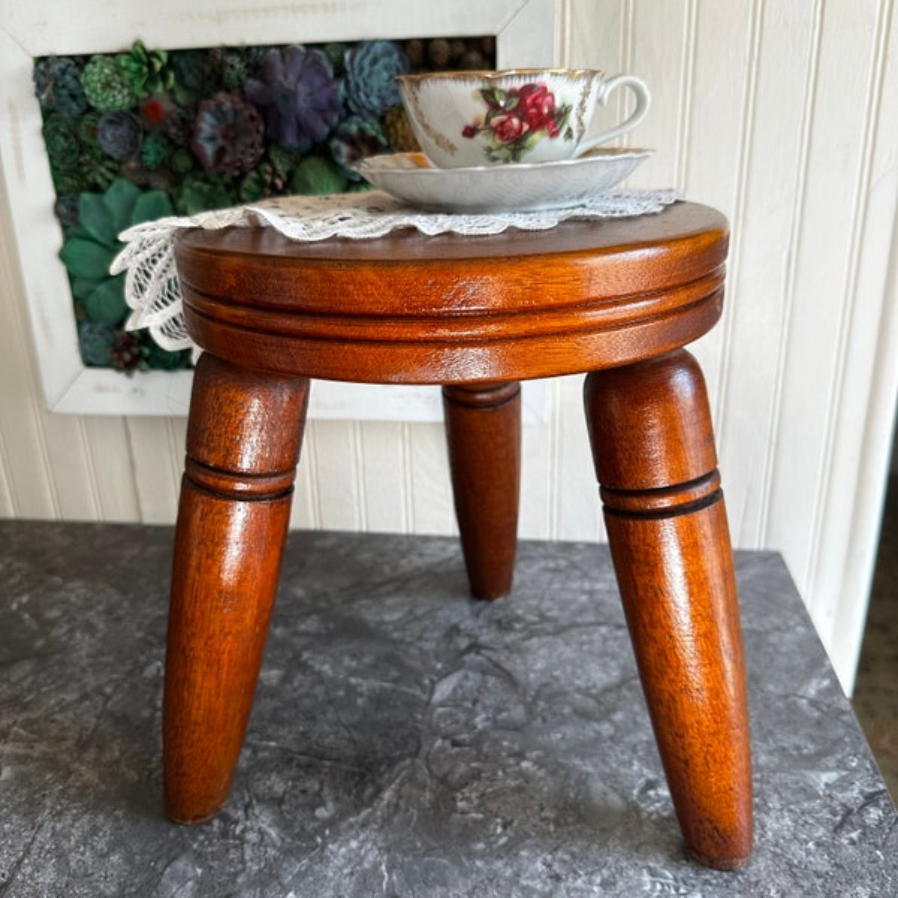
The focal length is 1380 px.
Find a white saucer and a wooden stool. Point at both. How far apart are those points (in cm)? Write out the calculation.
White saucer: pixel (500, 181), depth ≈ 61.4 cm
Wooden stool: pixel (479, 374), depth ≈ 56.5 cm
Gap across the image ≈ 8.9 cm
Depth gap = 61.4 - 56.5 = 4.9 cm
Straight-line distance = √(gap across the image² + depth gap²) = √(8.9² + 4.9²) = 10.2 cm
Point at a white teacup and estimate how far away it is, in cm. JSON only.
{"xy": [511, 114], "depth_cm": 62.1}
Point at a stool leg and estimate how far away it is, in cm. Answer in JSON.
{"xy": [680, 588], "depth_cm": 60.6}
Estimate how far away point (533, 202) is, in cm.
64.1
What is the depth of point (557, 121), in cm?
63.0
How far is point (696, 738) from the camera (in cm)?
61.8
